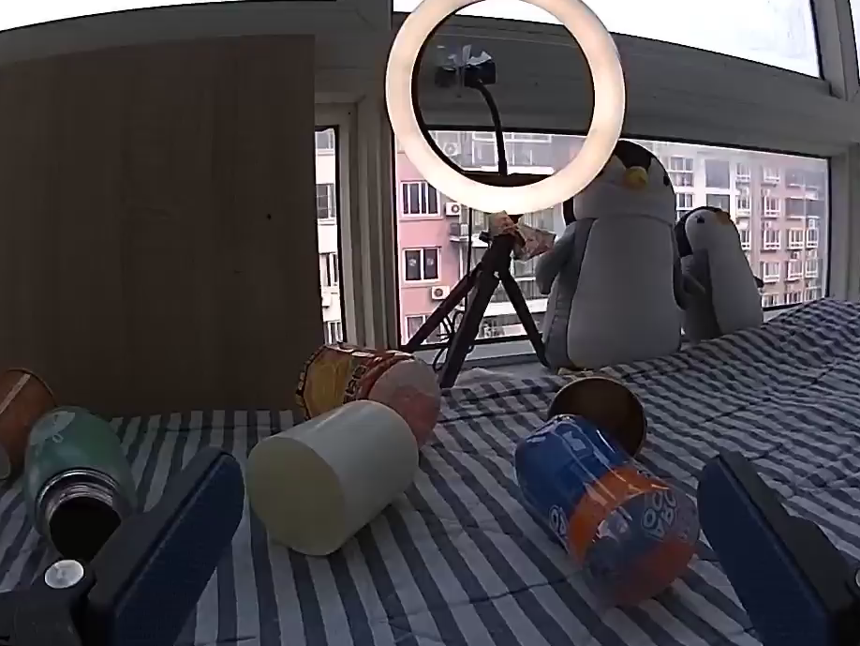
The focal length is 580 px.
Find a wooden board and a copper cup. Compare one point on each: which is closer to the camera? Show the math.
Wooden board: at (102, 221), depth ≈ 51.6 cm
Copper cup: at (597, 399), depth ≈ 40.9 cm
Compare the depths: 40.9 < 51.6
Answer: copper cup
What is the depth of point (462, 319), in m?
0.62
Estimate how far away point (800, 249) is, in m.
0.99
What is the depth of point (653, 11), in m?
0.82
